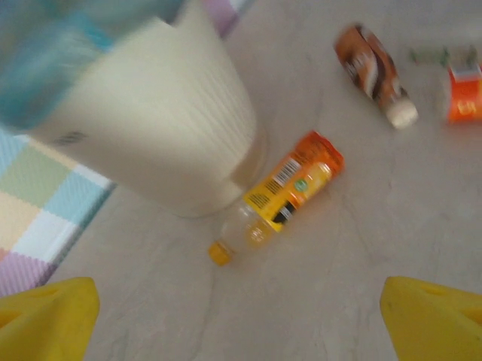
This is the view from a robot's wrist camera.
With y measured upward from the image's bottom edge, which of the white cap near [402, 113] or the bottle near [305, 171] comes first when sorting by y ascending? The bottle
Reading the picture upward from its lower edge, which comes last, the bottle near [305, 171] or the white cap near [402, 113]? The white cap
If someone crossed the bottle near [305, 171] over to the gripper's opposite side, would it move left or right as seen by the camera? Left
Does moving the bottle near [305, 171] rightward, as the camera sees it, eat into the gap between it and the white cap near [402, 113]? Yes
